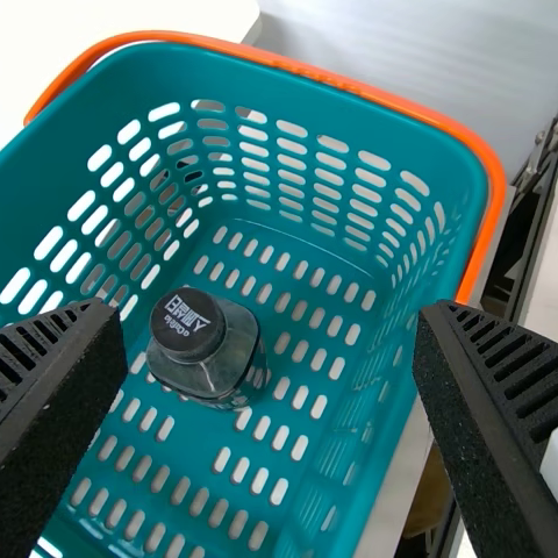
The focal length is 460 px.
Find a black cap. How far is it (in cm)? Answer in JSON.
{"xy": [187, 319], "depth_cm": 24.9}
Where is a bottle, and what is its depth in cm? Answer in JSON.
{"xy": [205, 348], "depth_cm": 24.6}
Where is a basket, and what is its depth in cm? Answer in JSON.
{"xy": [247, 174], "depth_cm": 40.8}
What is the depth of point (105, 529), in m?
0.355
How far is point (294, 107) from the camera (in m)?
0.324
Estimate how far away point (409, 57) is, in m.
0.604
